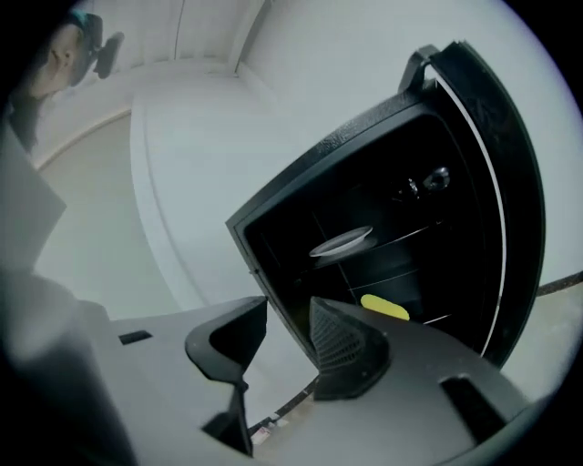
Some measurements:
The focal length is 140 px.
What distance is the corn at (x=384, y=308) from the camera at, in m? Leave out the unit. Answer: 0.263
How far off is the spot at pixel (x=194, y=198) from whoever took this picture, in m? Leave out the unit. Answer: 0.569
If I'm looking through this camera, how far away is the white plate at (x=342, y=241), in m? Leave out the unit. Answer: 0.325
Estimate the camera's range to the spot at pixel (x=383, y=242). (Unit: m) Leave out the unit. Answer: 0.233
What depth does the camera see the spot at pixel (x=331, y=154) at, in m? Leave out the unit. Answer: 0.140
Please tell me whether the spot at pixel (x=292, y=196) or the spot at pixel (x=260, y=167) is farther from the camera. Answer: spot at pixel (x=260, y=167)
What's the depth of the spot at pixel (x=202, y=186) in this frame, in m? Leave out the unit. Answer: 0.598
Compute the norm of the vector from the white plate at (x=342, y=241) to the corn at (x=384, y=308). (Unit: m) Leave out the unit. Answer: 0.193
